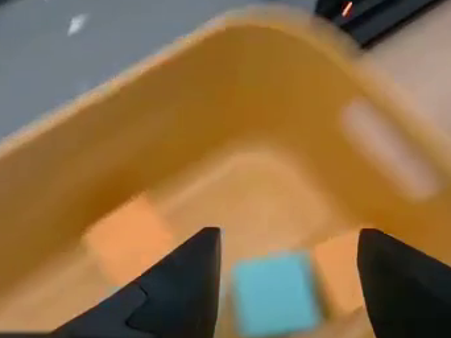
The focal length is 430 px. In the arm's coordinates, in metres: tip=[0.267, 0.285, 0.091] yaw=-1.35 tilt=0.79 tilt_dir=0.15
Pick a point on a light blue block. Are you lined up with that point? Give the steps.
Light blue block: pixel (276, 295)
Spot straight below the gripper: (265, 298)
Gap right in the picture: about 0.004 m
Gap up in the picture: about 0.001 m
Picture right, in the arm's axes = (cos(yaw), sin(yaw)) = (cos(-1.35), sin(-1.35)) = (0.219, -0.976)
Picture up, in the arm's axes = (-sin(yaw), cos(yaw)) = (0.976, 0.219)
Move = gap right * picture right + gap up * picture up = 0.004 * (0.219, -0.976) + 0.001 * (0.976, 0.219) = (0.002, -0.004) m
New position = tip + move = (0.267, 0.285) + (0.002, -0.004) = (0.269, 0.281) m
Distance to move = sqrt(0.002^2 + (-0.004)^2) = 0.004 m
Lined up (within 0.02 m)? 0.004 < 0.02, so yes
